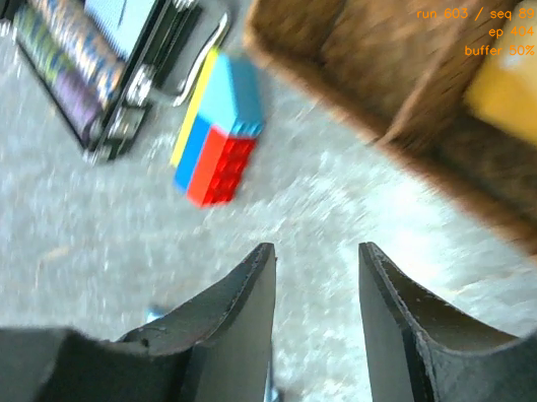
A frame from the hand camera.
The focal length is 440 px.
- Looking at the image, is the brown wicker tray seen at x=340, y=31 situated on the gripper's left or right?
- Right, no doubt.
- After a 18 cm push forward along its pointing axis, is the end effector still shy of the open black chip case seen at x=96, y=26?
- yes
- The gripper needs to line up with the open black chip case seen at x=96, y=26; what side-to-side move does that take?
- Best guess: 21.0 cm left.
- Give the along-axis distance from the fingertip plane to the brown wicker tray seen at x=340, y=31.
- I'd say 19.4 cm.
